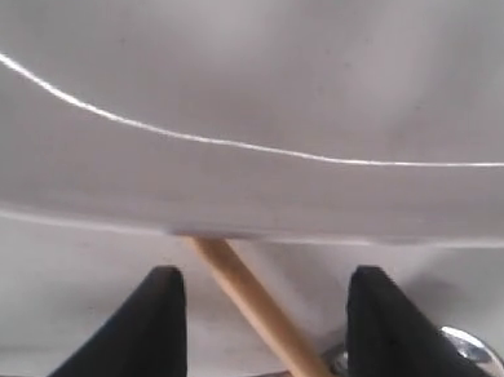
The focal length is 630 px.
(1) teleop check: sideways distance from claw to the wooden chopstick at column 281, row 337? Tell me briefly.
Solution: About 0.003 m to the right, I think.
(2) what depth is the white square plate at column 300, row 17 at
Tell me briefly.
Solution: Around 0.151 m.
(3) What is the lateral distance, with direction, from the gripper tips to the white square plate at column 300, row 17? Answer in a sentence.
Solution: It's 0.008 m to the right.
